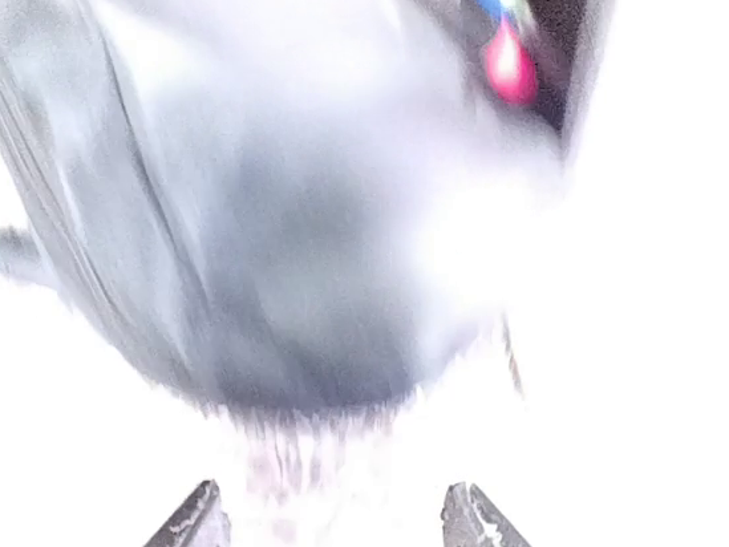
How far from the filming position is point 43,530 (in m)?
0.15

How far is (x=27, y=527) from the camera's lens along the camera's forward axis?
147 millimetres

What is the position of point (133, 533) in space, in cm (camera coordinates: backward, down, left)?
(-17.8, 12.8, 11.2)

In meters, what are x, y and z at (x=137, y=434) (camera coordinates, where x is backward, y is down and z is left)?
(-0.183, 0.075, 0.104)

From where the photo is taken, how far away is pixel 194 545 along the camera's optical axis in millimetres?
69

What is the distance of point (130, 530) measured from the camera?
0.18 meters

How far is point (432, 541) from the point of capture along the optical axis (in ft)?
0.98

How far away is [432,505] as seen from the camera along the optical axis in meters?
0.29

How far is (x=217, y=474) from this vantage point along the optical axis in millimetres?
206

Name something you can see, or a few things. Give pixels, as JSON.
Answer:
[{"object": "student bag", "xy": [270, 194]}]

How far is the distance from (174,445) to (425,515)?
0.624ft

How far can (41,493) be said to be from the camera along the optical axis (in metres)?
0.15
